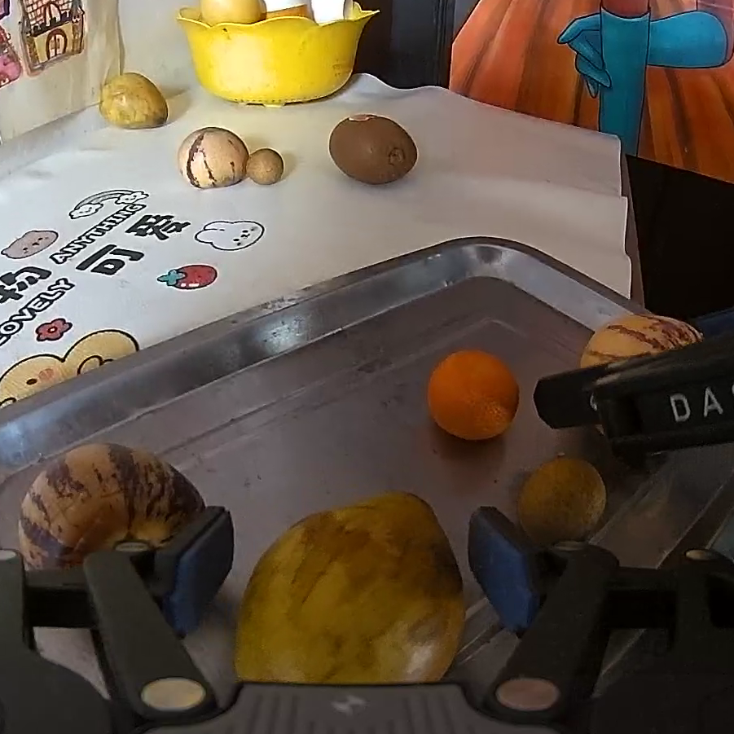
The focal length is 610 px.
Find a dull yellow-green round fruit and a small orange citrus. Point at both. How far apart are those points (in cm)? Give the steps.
Dull yellow-green round fruit: pixel (561, 501), depth ≈ 17.5 cm
Small orange citrus: pixel (473, 395), depth ≈ 21.1 cm
Gap in the image plane ≈ 3.8 cm
Depth gap = 21.1 - 17.5 = 3.6 cm
Distance = sqrt(gap in the image plane^2 + depth gap^2) = sqrt(3.8^2 + 3.6^2) = 5.2 cm
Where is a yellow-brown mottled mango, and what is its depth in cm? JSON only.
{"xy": [351, 595], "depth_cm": 10.9}
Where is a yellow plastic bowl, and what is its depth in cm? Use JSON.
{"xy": [276, 57], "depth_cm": 52.7}
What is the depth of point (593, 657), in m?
0.068
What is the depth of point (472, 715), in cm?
5.6
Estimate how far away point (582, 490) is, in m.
0.174
